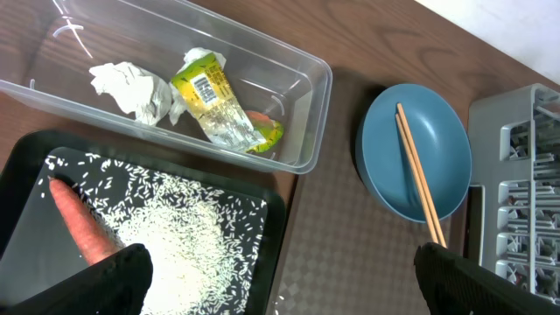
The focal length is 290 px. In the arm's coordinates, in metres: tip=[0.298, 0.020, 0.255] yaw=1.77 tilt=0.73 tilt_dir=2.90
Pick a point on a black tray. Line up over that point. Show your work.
Black tray: pixel (39, 143)
Spot straight below the gripper: (201, 225)
Gap right in the picture ≈ -0.169 m
Gap up in the picture ≈ 0.084 m
Picture right, in the arm's axes = (cos(yaw), sin(yaw)) = (cos(1.77), sin(1.77)) = (-0.198, 0.980)
Picture up, in the arm's axes = (-sin(yaw), cos(yaw)) = (-0.980, -0.198)
Move = gap right · picture right + gap up · picture up = -0.169 · (-0.198, 0.980) + 0.084 · (-0.980, -0.198) = (-0.049, -0.182) m
New position = tip + move = (0.298, 0.020) + (-0.049, -0.182) = (0.249, -0.162) m
Length of the move = √((-0.049)² + (-0.182)²) = 0.188 m
Already lined up (within 0.02 m)? 0.188 ≥ 0.02, so no
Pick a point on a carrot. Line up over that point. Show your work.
Carrot: pixel (96, 246)
Spot straight below the gripper: (201, 225)
Gap right in the picture ≈ -0.102 m
Gap up in the picture ≈ -0.019 m
Picture right, in the arm's axes = (cos(yaw), sin(yaw)) = (cos(1.77), sin(1.77)) = (-0.198, 0.980)
Picture up, in the arm's axes = (-sin(yaw), cos(yaw)) = (-0.980, -0.198)
Move = gap right · picture right + gap up · picture up = -0.102 · (-0.198, 0.980) + (-0.019) · (-0.980, -0.198) = (0.039, -0.096) m
New position = tip + move = (0.298, 0.020) + (0.039, -0.096) = (0.337, -0.076) m
Length of the move = √(0.039² + (-0.096)²) = 0.104 m
Already lined up (within 0.02 m)? 0.104 ≥ 0.02, so no
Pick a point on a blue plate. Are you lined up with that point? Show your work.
Blue plate: pixel (434, 122)
Spot straight below the gripper: (201, 225)
Gap right in the picture ≈ 0.351 m
Gap up in the picture ≈ 0.161 m
Picture right, in the arm's axes = (cos(yaw), sin(yaw)) = (cos(1.77), sin(1.77)) = (-0.198, 0.980)
Picture up, in the arm's axes = (-sin(yaw), cos(yaw)) = (-0.980, -0.198)
Move = gap right · picture right + gap up · picture up = 0.351 · (-0.198, 0.980) + 0.161 · (-0.980, -0.198) = (-0.227, 0.312) m
New position = tip + move = (0.298, 0.020) + (-0.227, 0.312) = (0.071, 0.332) m
Length of the move = √((-0.227)² + 0.312²) = 0.386 m
Lined up (within 0.02 m)? 0.386 ≥ 0.02, so no
